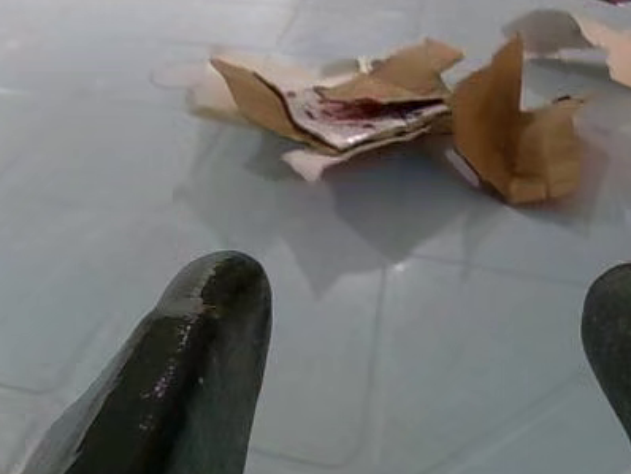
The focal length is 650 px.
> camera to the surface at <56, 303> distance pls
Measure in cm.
Approximately 27.5 centimeters.
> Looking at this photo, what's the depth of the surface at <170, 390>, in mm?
Approximately 67 millimeters.
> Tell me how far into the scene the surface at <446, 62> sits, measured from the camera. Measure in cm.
Approximately 40.1 centimeters.
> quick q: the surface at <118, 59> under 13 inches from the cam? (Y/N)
N.
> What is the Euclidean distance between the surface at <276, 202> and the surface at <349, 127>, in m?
Approximately 0.053 meters.
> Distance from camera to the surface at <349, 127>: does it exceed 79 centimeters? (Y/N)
N.
